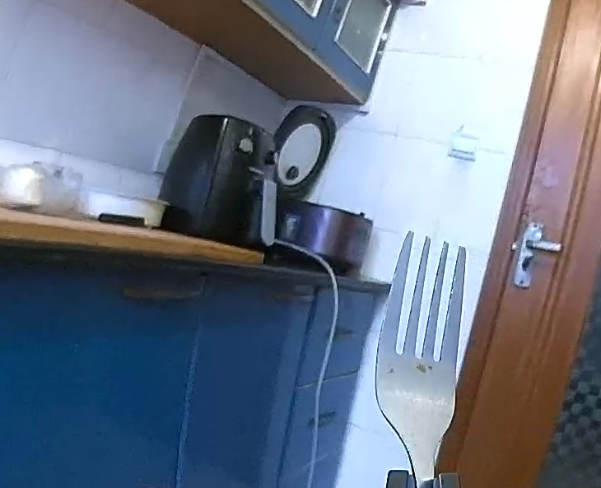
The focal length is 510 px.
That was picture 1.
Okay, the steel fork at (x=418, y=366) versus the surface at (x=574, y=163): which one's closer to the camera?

steel fork at (x=418, y=366)

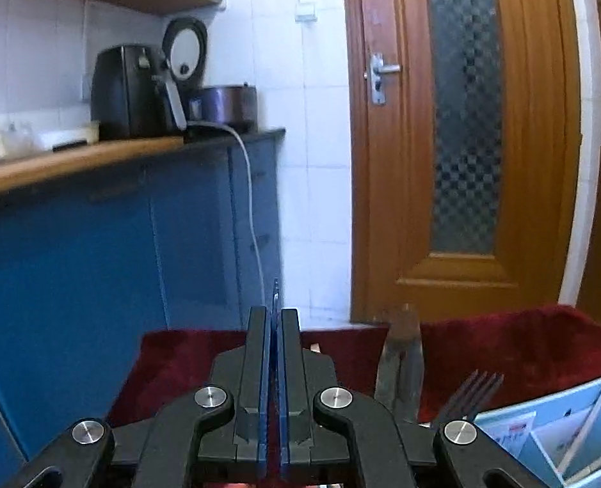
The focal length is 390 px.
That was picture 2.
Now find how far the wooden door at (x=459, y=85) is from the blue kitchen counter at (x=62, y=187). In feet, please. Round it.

4

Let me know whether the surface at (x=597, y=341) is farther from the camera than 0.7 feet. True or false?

True.

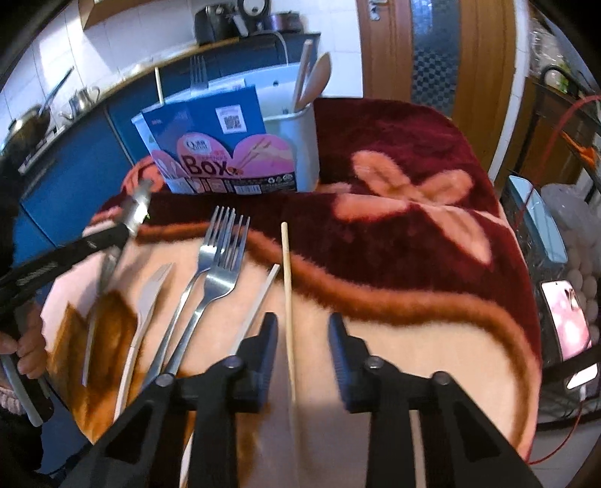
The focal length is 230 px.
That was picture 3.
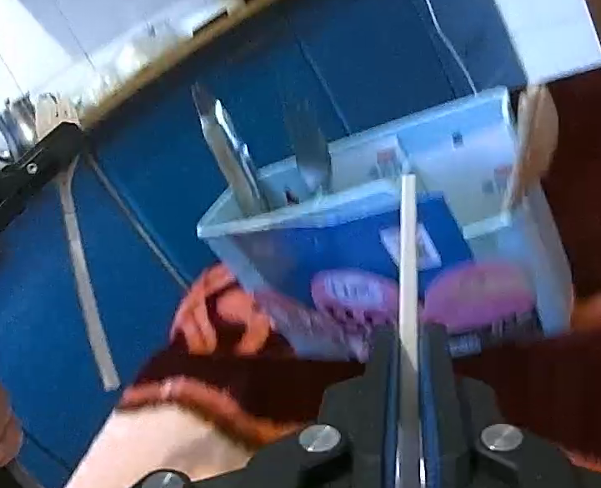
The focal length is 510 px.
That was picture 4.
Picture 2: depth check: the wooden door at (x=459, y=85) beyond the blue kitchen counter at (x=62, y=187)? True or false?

True.

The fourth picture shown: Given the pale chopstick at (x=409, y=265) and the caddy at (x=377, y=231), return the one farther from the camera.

caddy

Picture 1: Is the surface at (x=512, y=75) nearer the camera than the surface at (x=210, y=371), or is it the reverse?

surface at (x=210, y=371)

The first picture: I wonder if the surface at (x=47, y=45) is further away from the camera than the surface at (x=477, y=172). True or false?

False.

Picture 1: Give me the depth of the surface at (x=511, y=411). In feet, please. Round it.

4

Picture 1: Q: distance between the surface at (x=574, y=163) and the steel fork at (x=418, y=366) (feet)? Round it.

4

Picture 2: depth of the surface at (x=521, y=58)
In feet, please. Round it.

4

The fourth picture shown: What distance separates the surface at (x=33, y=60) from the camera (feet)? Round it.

4

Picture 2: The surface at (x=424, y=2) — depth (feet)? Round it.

4

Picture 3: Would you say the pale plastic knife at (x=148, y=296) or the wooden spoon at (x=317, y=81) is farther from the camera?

pale plastic knife

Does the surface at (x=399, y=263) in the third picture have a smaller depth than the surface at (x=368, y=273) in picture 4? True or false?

True.

